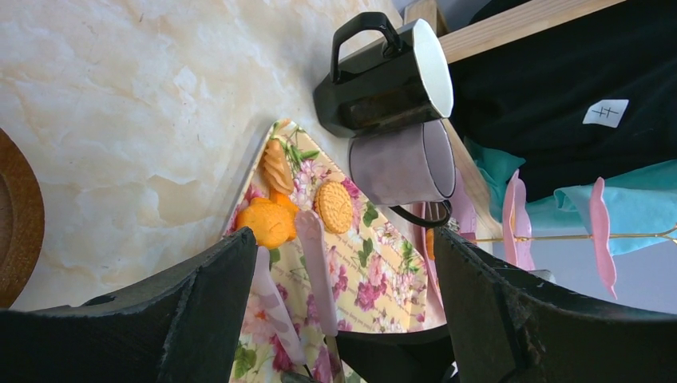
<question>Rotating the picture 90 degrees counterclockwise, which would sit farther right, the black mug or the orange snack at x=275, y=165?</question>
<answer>the orange snack</answer>
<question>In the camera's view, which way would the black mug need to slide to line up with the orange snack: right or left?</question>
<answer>left</answer>
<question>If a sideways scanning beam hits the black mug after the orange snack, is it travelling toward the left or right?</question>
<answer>right</answer>
